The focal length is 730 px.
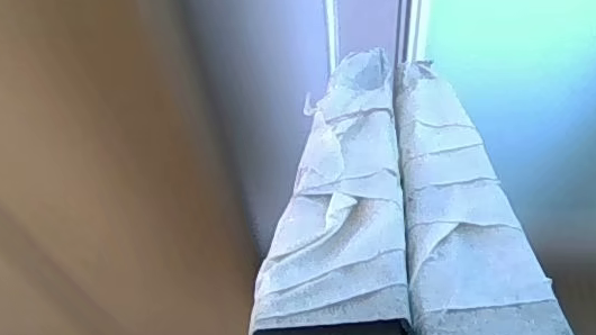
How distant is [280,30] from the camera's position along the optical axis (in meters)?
0.443

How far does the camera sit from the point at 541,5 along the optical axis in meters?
0.453

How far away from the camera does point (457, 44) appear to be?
1.618 ft

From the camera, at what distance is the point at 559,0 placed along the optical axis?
0.448m

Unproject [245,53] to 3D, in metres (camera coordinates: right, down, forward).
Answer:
(-0.032, -0.072, 0.459)

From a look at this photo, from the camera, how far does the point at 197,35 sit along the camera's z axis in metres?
0.442

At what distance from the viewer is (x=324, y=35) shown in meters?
0.447

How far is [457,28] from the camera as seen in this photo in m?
0.477

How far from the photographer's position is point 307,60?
0.466 metres

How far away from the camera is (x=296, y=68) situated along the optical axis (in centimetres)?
47.3
